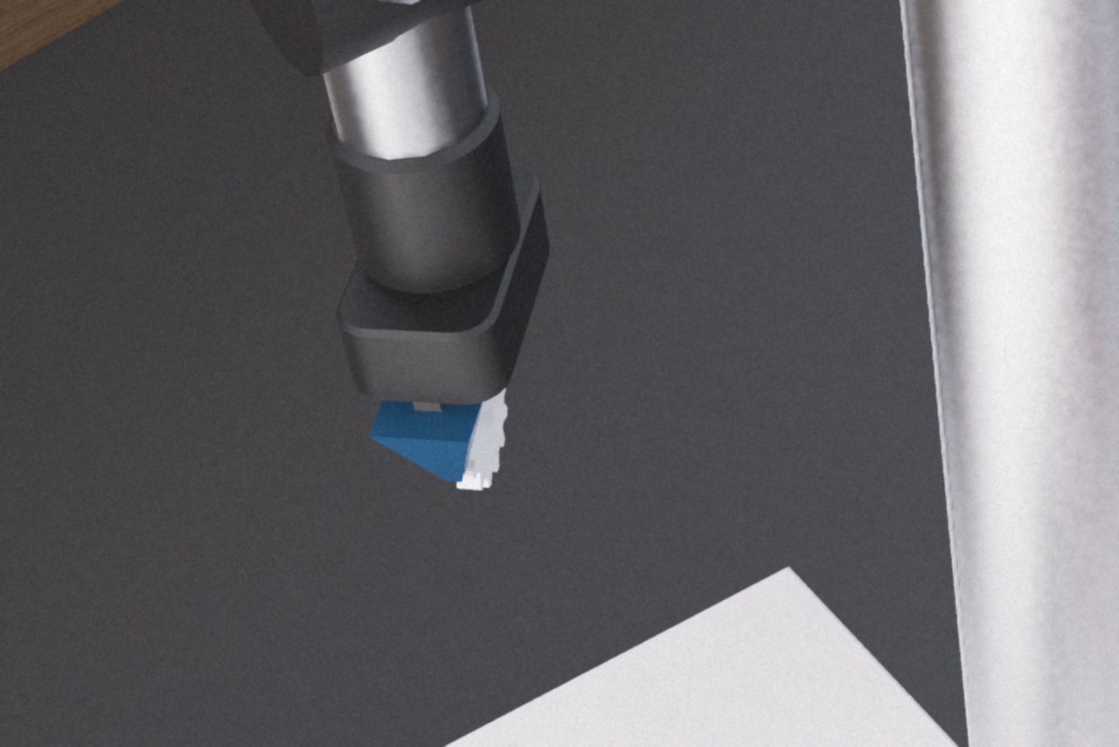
Tell me how far into the scene the surface at 1039,694 sits, measured from the camera.
[1] 22.1 centimeters
[2] 12.4 centimeters
[3] 39.6 centimeters
3
Camera distance of the surface at 734,473?
[1] 107.1 centimeters
[2] 206.8 centimeters
2
How much distance lies between the surface at 713,185 and the surface at 487,404, point to point?
[1] 559.0 centimeters
[2] 993.0 centimeters
[3] 177.1 centimeters
[4] 314.7 centimeters
3
